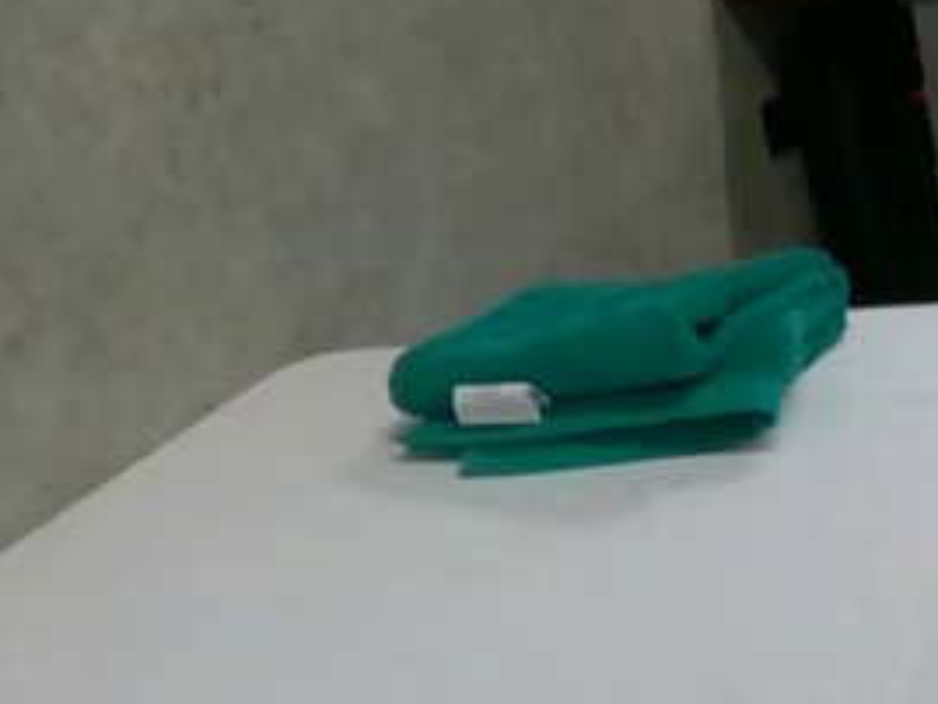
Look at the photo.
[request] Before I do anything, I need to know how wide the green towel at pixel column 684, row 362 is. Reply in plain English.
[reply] Just about 8.9 centimetres.
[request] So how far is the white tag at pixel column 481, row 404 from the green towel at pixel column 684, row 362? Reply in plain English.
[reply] That's roughly 11.4 centimetres.
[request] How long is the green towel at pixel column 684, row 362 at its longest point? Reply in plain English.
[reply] Maybe 24.4 centimetres.
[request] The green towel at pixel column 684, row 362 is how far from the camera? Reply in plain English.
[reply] Looks like 66.1 centimetres.
